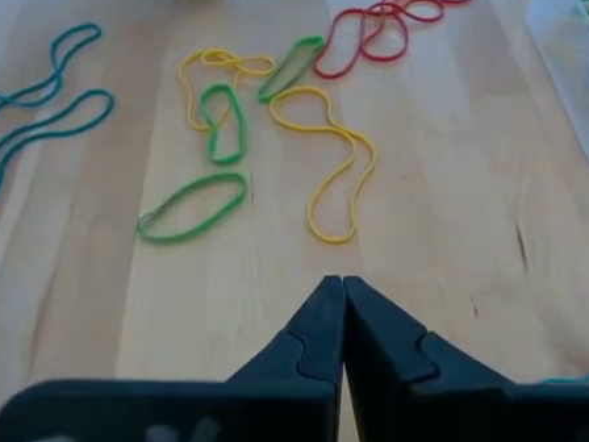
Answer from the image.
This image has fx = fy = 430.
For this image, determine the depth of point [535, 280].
23.8 centimeters
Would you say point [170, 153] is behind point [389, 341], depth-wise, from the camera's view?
yep
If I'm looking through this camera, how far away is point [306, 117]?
31.0 centimeters
